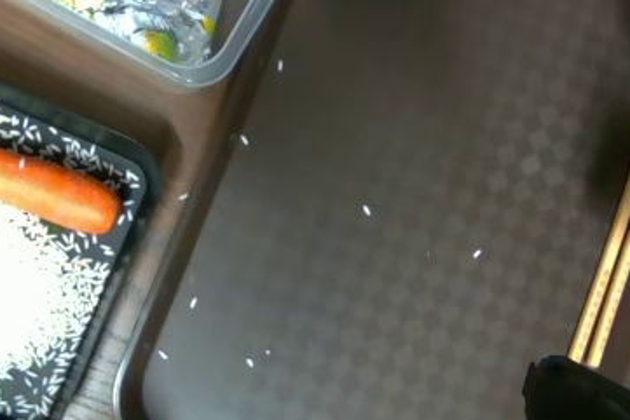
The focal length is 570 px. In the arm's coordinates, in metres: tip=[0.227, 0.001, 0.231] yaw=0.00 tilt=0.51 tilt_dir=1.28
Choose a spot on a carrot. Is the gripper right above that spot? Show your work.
Carrot: at (30, 182)
Spot straight below the gripper: (194, 257)
Offset right in the picture ≈ -0.087 m
Offset up in the picture ≈ 0.042 m
Picture right, in the arm's axes = (cos(yaw), sin(yaw)) = (cos(0.00), sin(0.00)) = (1.000, 0.000)
Picture up, in the arm's axes = (-sin(yaw), cos(yaw)) = (0.000, 1.000)
Move = offset right * picture right + offset up * picture up = -0.087 * (1.000, 0.000) + 0.042 * (0.000, 1.000) = (-0.087, 0.042) m
New position = tip + move = (0.227, 0.001) + (-0.087, 0.042) = (0.140, 0.043) m
Length of the move = sqrt((-0.087)^2 + 0.042^2) = 0.097 m
Lined up (within 0.02 m)? 0.097 >= 0.02, so no
